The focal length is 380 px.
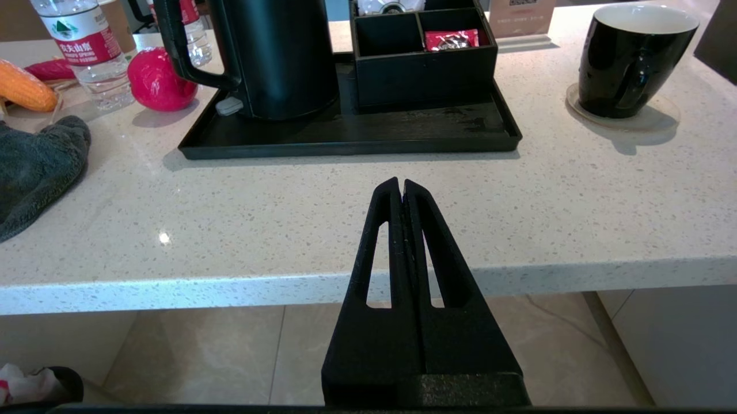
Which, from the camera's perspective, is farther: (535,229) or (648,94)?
(648,94)

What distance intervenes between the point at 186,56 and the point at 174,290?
0.231 meters

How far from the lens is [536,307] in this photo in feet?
3.848

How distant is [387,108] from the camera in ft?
1.494

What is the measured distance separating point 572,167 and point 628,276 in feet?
0.393

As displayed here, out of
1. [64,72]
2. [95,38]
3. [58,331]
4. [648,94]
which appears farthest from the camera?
[58,331]

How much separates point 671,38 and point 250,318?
4.035 feet

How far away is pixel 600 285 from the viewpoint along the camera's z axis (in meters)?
0.289

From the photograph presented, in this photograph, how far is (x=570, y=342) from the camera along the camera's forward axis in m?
1.091

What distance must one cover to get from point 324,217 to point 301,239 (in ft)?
0.098

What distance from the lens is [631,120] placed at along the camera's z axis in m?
0.412

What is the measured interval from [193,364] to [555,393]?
1061 mm

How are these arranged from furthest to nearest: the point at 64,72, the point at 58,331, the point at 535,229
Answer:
the point at 58,331, the point at 64,72, the point at 535,229

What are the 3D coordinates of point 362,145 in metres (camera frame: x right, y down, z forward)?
(-0.009, -0.069, 0.384)

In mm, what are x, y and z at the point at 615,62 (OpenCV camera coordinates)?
(243, -149, 367)

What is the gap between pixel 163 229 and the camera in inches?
13.10

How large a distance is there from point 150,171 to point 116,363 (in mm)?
1091

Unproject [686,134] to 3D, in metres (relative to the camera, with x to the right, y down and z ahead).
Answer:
(0.329, -0.081, 0.385)

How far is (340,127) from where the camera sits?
0.431 meters

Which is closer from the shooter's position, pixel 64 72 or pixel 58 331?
pixel 64 72

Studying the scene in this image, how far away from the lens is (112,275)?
30.0cm

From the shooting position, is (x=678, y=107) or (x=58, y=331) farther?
(x=58, y=331)

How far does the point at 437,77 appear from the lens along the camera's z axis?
0.443m
